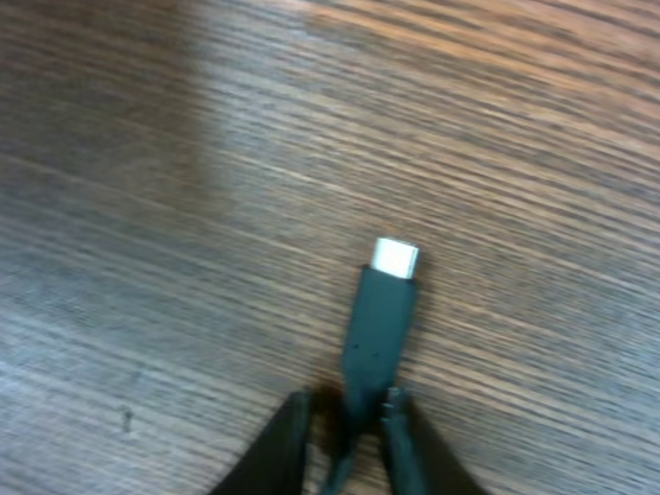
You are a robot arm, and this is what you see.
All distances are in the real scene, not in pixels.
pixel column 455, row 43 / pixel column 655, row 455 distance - 9.6 cm
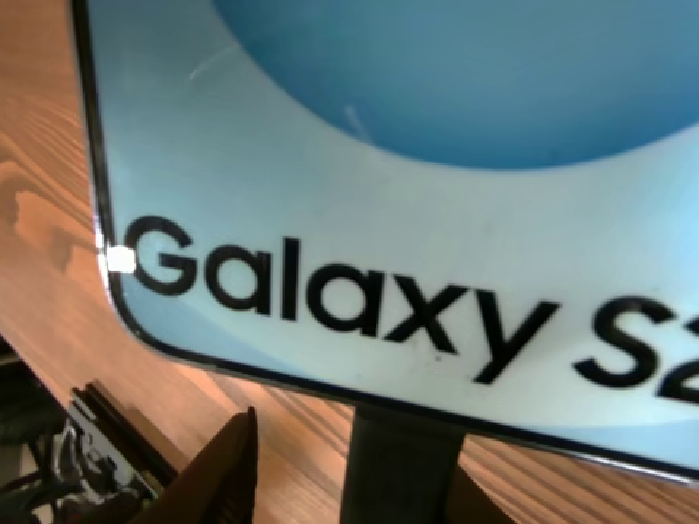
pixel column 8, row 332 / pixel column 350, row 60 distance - 63.8 cm
